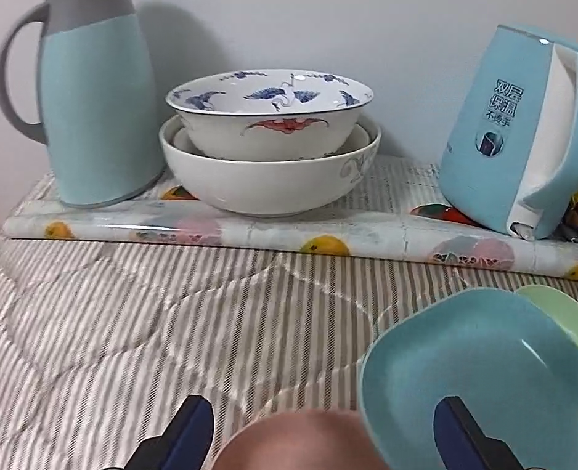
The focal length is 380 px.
[request] What's the depth to the spot at pixel (300,321)? No need to be exact.
[reply] 0.26 meters
[request] For the blue kettle seen at (521,135) and the spot at pixel (371,409), which is farther from the camera?
[reply] the blue kettle seen at (521,135)
[request] Is it more than 0.2 meters from the camera to the rolled patterned sheet seen at (219,231)?
[reply] yes
[request] What's the distance from my viewpoint to the blue thermos jug seen at (97,85)? No need to be exact.
[reply] 0.29 meters
